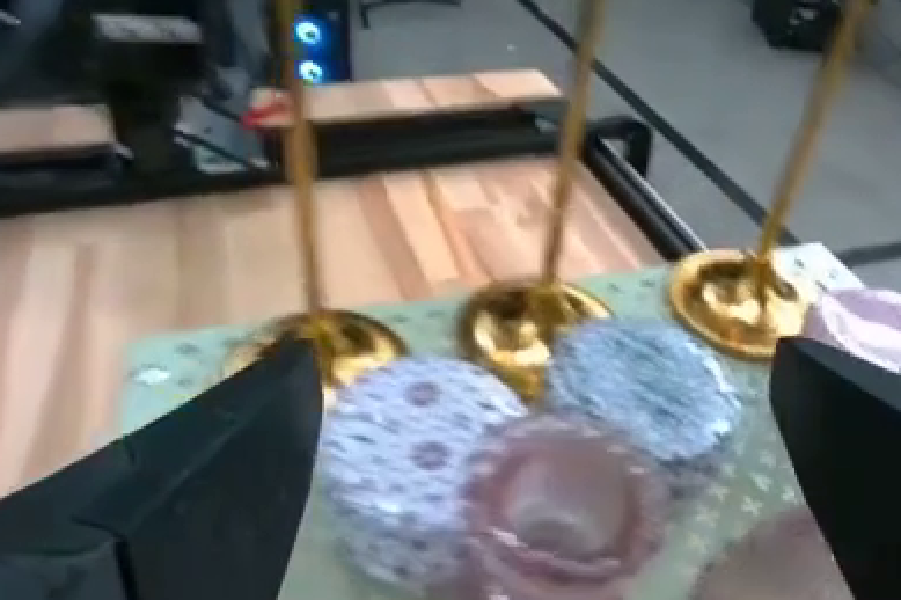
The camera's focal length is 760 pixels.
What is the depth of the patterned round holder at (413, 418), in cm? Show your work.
Real span ≈ 6.3 cm
Edges: (359, 565), (450, 360)
Span in the image = √((450 − 359)² + (565 − 360)²) = 224 px
Depth = focal length × real span ÷ span in the image = 760 × 6.3 ÷ 224 = 21.4 cm
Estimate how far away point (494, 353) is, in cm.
28.5
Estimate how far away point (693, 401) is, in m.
0.230
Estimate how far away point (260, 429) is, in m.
0.082
